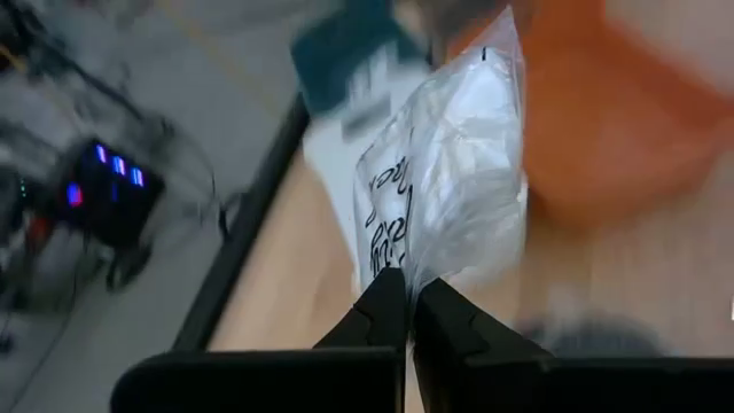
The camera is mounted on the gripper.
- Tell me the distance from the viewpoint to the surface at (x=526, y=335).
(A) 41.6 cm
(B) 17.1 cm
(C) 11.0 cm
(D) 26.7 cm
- D
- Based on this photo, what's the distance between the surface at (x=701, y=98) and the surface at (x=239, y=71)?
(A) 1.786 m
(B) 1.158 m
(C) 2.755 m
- C
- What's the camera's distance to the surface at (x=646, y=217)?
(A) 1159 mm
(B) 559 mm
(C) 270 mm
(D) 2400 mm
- C
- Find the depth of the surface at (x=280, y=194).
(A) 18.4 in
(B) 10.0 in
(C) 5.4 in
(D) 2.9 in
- A
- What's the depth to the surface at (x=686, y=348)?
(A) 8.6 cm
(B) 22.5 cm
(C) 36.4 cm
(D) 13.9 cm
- B
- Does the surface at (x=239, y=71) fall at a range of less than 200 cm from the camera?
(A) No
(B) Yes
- A
